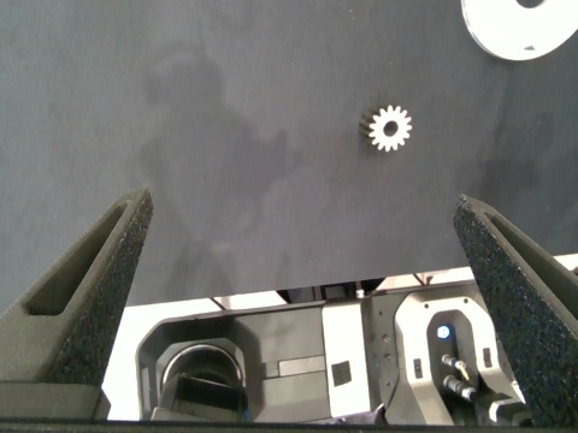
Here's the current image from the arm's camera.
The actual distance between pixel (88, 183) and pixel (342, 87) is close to 25 cm.
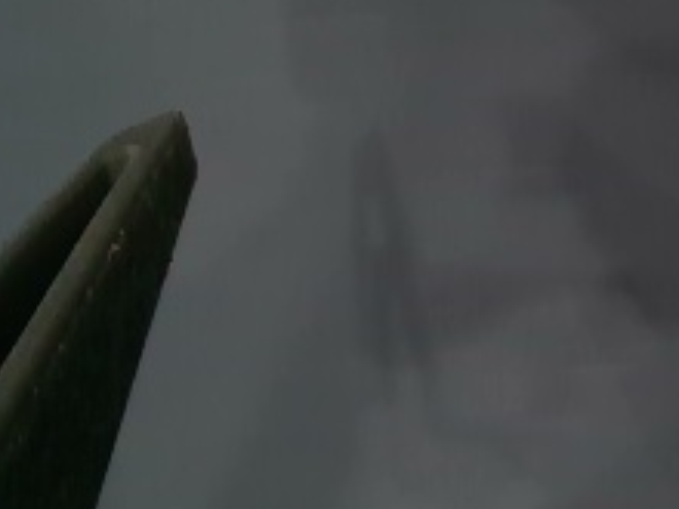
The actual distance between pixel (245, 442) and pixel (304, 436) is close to 2 cm.
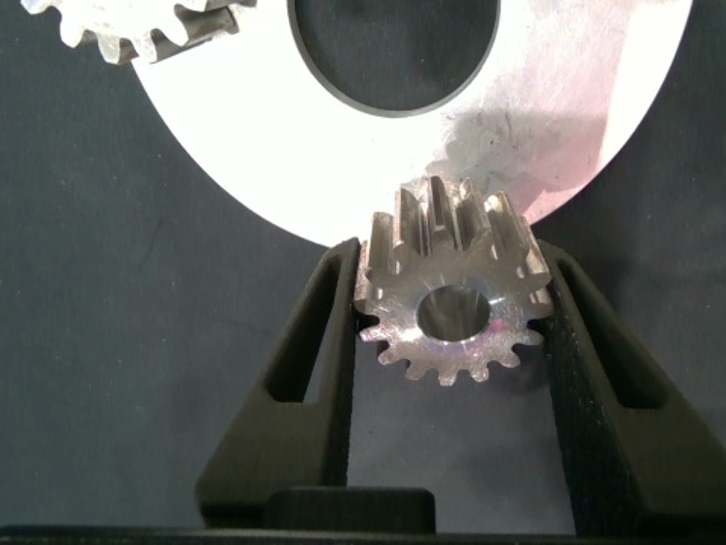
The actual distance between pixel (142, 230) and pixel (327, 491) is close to 13 cm.
